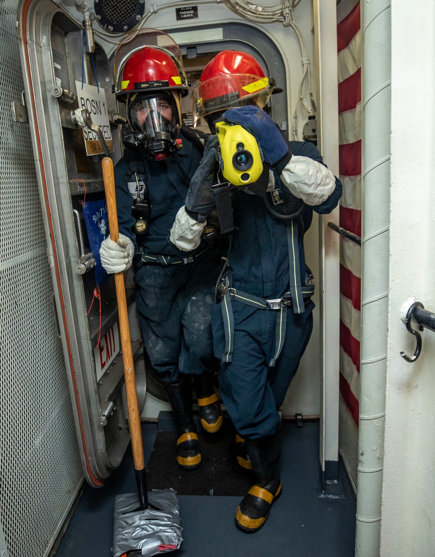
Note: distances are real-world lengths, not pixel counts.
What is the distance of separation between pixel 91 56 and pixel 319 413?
244 cm

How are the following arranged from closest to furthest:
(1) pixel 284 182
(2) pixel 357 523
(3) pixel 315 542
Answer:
(2) pixel 357 523 < (1) pixel 284 182 < (3) pixel 315 542

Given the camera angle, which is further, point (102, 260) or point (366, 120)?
point (102, 260)

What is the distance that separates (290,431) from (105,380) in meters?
1.26

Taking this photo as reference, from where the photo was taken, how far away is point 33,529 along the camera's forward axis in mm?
1861

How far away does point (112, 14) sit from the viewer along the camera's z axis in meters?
2.44

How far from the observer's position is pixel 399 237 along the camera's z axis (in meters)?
1.14

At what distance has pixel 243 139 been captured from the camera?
160cm

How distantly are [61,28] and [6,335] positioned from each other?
4.32ft

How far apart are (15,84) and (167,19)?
1.09 m

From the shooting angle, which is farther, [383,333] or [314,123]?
[314,123]

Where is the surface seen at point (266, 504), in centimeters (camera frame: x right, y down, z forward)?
(24, 111, 223)

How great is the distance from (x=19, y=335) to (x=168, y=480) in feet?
4.20

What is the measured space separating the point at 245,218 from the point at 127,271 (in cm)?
101

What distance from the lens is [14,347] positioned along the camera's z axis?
68.7 inches

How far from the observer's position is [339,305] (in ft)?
7.90

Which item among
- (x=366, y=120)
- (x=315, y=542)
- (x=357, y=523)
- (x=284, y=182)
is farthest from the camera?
(x=315, y=542)

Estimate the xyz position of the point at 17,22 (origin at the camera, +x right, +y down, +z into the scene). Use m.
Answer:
(-0.71, -0.91, 1.62)

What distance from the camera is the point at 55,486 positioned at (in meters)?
2.10

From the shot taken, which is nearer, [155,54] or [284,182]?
[284,182]

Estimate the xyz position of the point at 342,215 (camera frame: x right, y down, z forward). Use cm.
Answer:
(65, -33, 236)

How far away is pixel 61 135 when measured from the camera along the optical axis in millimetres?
1783

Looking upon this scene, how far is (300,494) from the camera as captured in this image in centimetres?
239
